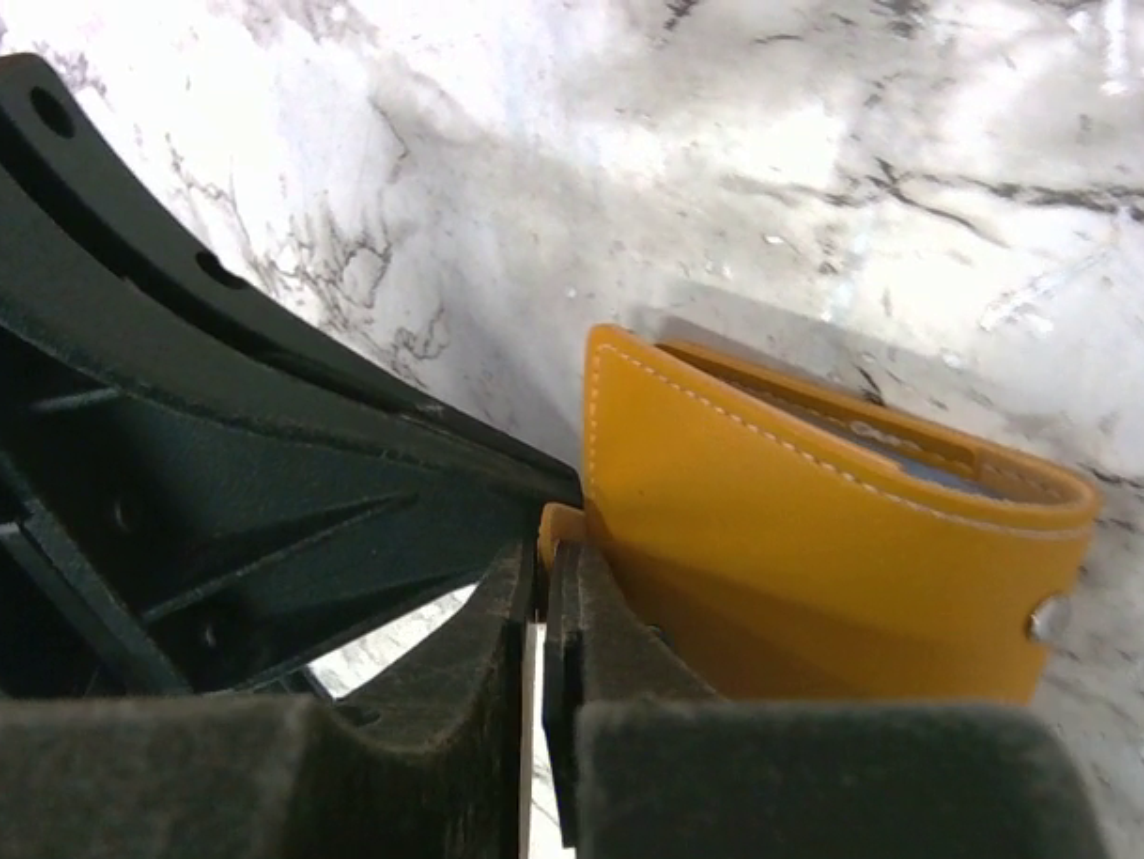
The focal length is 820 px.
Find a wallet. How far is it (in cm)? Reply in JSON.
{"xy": [840, 546], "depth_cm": 11.0}
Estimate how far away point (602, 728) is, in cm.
3.3
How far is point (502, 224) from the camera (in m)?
0.17
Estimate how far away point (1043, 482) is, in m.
0.10
